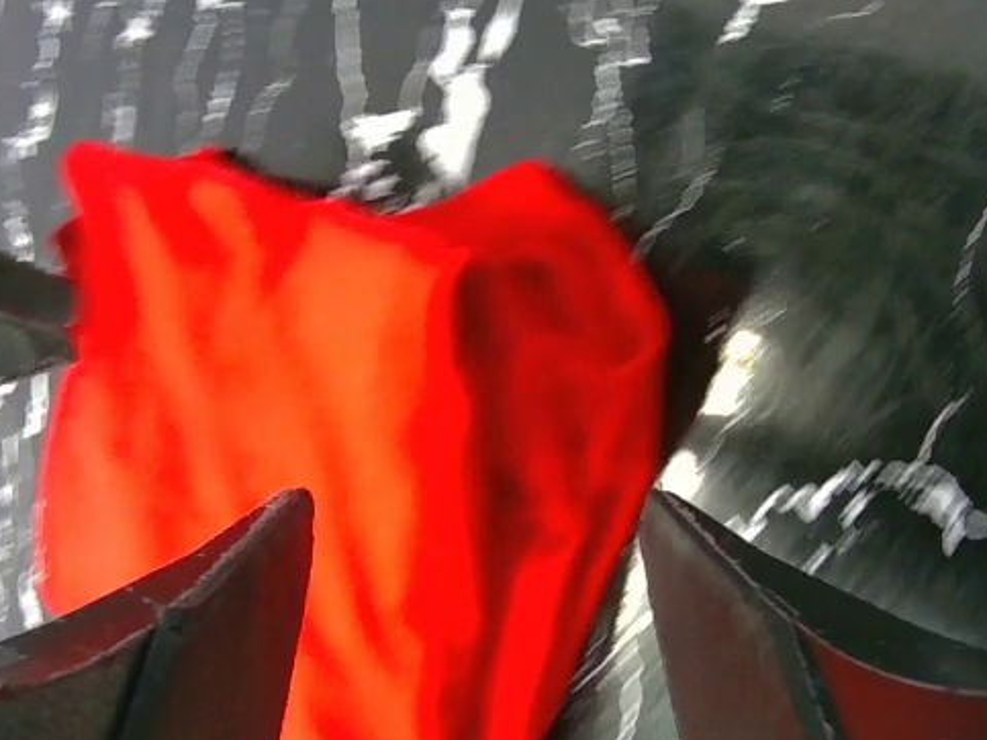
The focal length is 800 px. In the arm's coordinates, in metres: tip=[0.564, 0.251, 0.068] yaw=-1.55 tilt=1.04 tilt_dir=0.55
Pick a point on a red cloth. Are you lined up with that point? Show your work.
Red cloth: at (442, 366)
Where the gripper would land if it went straight down: (599, 481)
Error right in the picture: about -0.018 m
Error up in the picture: about 0.025 m
Picture right, in the arm's axes = (cos(yaw), sin(yaw)) = (cos(-1.55), sin(-1.55)) = (0.021, -1.000)
Picture up, in the arm's axes = (-sin(yaw), cos(yaw)) = (1.000, 0.021)
Move = error right * picture right + error up * picture up = -0.018 * (0.021, -1.000) + 0.025 * (1.000, 0.021) = (0.025, 0.019) m
Goal = tip + move = (0.564, 0.251) + (0.025, 0.019) = (0.589, 0.270) m
Length of the move = sqrt(0.025^2 + 0.019^2) = 0.031 m
Lined up (within 0.02 m)? 0.031 >= 0.02, so no
